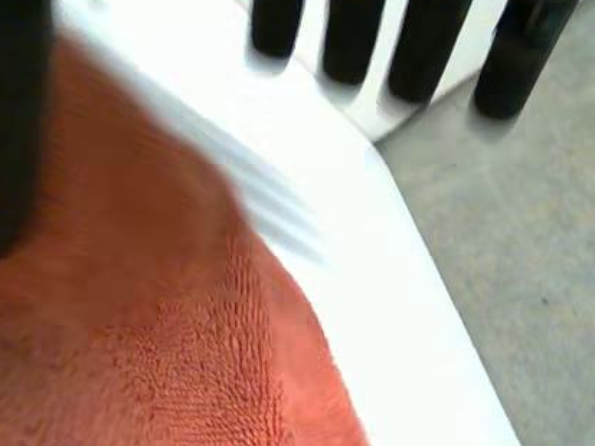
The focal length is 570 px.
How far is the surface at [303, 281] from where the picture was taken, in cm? 39.3 cm
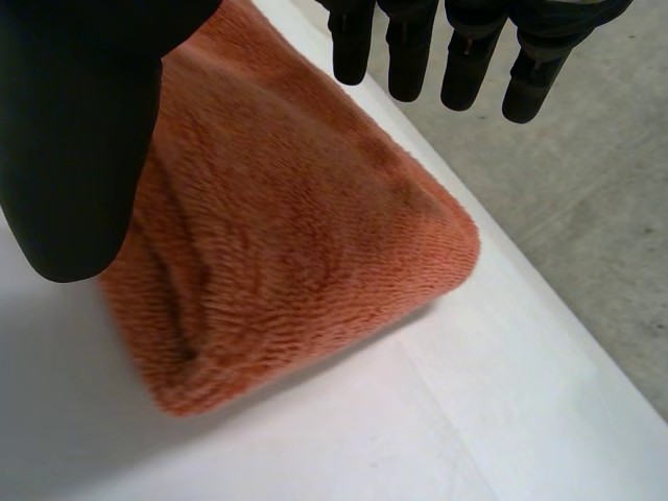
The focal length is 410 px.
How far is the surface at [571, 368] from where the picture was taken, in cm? 38.8 cm
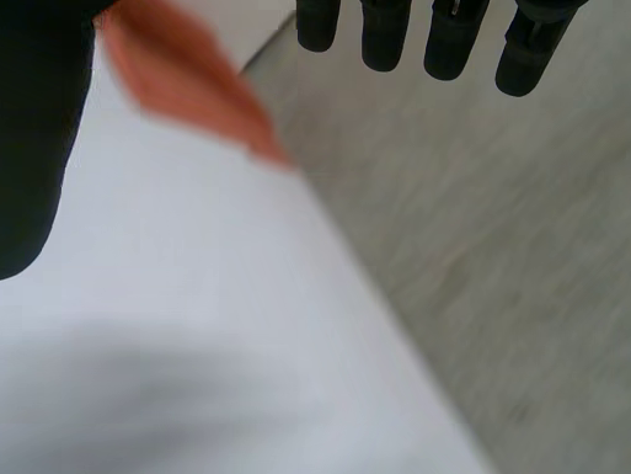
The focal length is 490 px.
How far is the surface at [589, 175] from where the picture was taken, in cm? 61.7 cm
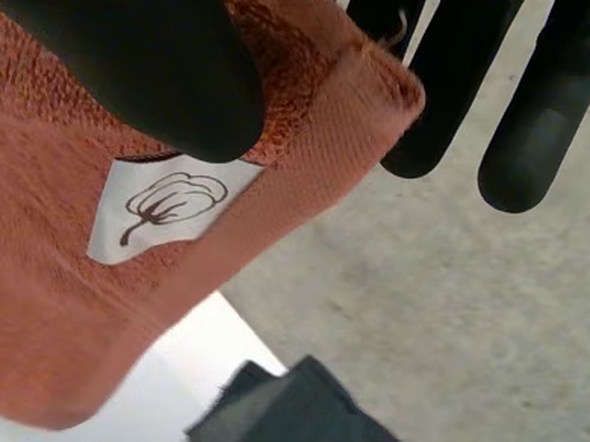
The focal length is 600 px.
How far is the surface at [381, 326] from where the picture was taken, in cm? 73.5 cm
